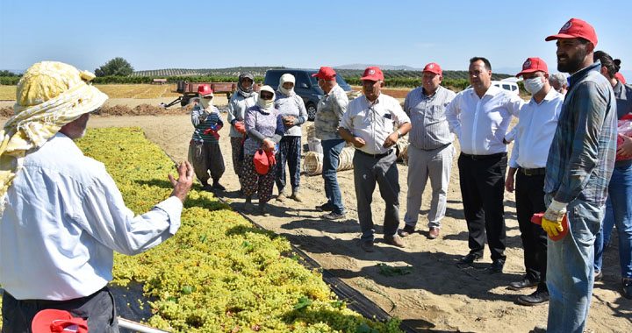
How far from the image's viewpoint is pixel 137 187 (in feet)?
25.3

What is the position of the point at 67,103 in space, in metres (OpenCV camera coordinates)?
(-1.06, -0.27, 2.01)

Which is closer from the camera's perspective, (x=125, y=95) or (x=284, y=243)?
(x=284, y=243)

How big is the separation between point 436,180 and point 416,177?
0.85ft

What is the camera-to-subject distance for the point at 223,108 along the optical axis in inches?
931

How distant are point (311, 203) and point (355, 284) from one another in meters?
3.16

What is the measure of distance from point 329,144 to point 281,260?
252cm

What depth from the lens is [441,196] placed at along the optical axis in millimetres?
6133

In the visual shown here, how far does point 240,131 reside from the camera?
724 centimetres

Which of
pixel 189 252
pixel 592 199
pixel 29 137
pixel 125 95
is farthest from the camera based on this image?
pixel 125 95

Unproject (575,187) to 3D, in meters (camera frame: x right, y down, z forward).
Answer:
(1.62, 0.13, 2.96)

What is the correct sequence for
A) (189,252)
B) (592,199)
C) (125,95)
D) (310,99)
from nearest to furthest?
(592,199) → (189,252) → (310,99) → (125,95)

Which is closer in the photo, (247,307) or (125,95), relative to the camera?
(247,307)

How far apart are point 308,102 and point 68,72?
51.5ft

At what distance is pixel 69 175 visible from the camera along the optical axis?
1.99 meters

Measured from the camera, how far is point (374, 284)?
4875 millimetres

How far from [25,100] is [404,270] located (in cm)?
415

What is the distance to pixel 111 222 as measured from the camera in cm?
206

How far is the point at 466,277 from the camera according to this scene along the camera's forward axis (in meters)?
5.11

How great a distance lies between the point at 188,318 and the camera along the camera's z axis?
3.74 meters

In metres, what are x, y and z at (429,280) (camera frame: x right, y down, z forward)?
(1.20, 1.21, 5.00)

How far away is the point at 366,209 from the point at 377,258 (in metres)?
0.60

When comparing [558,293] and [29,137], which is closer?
[29,137]
